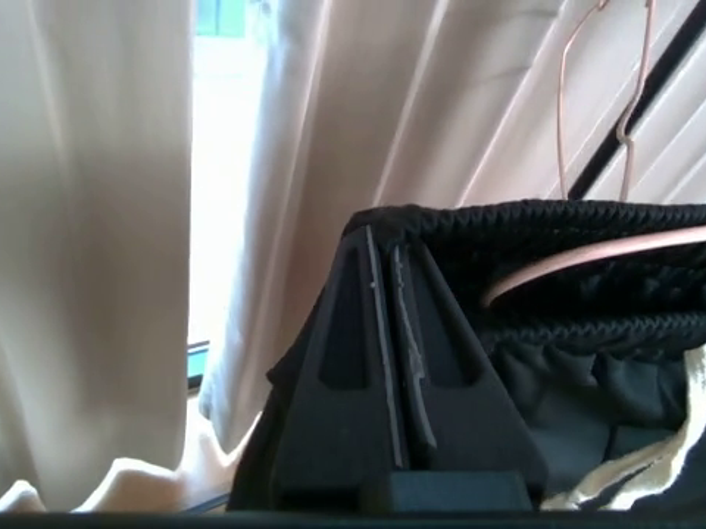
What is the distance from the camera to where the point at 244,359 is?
842mm

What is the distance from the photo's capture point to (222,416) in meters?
1.010

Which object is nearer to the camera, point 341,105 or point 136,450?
point 341,105

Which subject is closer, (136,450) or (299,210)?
(299,210)

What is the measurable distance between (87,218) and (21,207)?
0.212 ft

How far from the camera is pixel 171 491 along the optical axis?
41.30 inches

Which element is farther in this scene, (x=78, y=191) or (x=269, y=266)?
(x=269, y=266)

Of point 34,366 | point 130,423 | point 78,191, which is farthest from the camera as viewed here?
point 130,423

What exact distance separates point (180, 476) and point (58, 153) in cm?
86.0

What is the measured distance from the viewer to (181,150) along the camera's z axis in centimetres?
49.4

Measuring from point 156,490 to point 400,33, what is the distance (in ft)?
3.396

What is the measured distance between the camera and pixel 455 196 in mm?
778

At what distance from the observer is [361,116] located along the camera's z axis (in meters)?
0.594

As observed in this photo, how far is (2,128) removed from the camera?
16.28 inches

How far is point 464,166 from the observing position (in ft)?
2.398

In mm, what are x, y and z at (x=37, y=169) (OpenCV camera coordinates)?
(-309, -93, 461)

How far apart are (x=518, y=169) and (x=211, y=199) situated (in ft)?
1.689

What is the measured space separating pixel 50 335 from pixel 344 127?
1.595 ft

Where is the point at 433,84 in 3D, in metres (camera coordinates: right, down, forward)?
(0.098, -0.222, 0.594)

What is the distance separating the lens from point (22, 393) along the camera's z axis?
695 mm

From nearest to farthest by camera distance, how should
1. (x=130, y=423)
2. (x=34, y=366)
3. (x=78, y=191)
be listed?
(x=78, y=191), (x=34, y=366), (x=130, y=423)

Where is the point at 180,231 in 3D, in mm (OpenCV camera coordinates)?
(-215, -41, 592)

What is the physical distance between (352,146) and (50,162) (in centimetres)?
34.3
